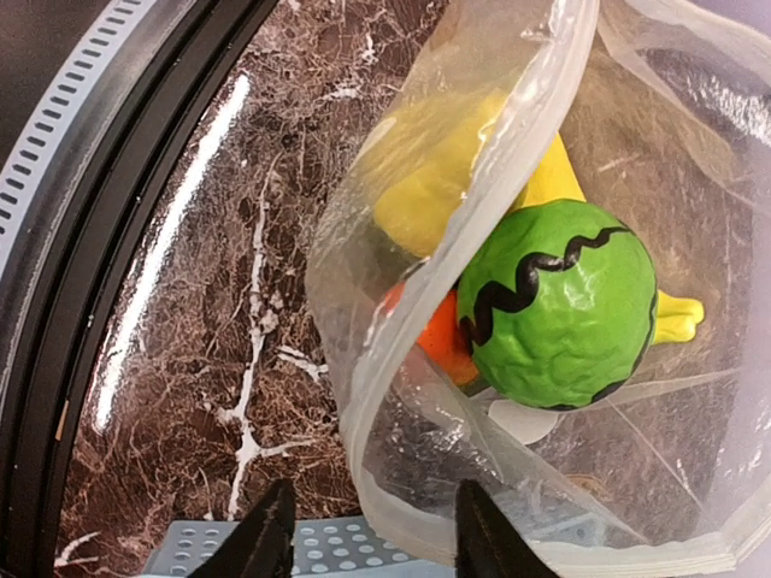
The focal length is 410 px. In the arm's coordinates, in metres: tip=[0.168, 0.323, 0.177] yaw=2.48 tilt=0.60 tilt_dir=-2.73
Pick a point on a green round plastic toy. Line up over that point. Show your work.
Green round plastic toy: pixel (558, 289)
Going straight down, the gripper lands at: (294, 391)
Error right in the image ≈ 0.060 m
Error up in the image ≈ 0.053 m
Image right, in the arm's axes = (cos(yaw), sin(yaw)) = (cos(2.48), sin(2.48)) = (-0.789, 0.614)
Image up, in the arm's axes = (-sin(yaw), cos(yaw)) = (-0.614, -0.789)
Move = error right · image right + error up · image up = 0.060 · (-0.789, 0.614) + 0.053 · (-0.614, -0.789) = (-0.080, -0.005) m
Target = tip + move = (0.168, 0.323) + (-0.080, -0.005) = (0.088, 0.318) m
Distance to move = √((-0.080)² + (-0.005)²) = 0.080 m
Lined up to begin with (within 0.02 m)? 0.080 ≥ 0.02, so no
